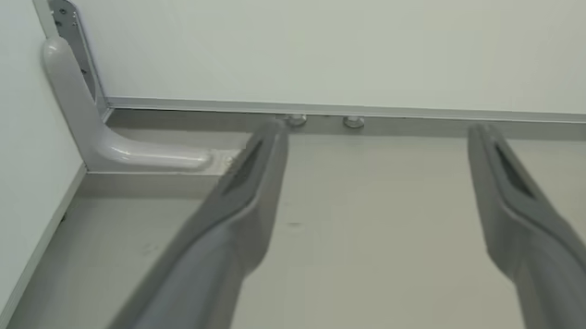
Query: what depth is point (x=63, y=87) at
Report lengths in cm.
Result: Approximately 51.9 cm.
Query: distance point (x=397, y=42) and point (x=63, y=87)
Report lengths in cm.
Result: It's about 41.6 cm.
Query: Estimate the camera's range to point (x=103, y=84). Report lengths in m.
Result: Somewhere near 0.686 m.
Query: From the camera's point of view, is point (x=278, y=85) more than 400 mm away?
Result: yes
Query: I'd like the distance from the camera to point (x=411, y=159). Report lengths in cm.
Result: Around 73.3 cm.
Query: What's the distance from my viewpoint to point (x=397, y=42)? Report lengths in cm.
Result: 61.5 cm or so.
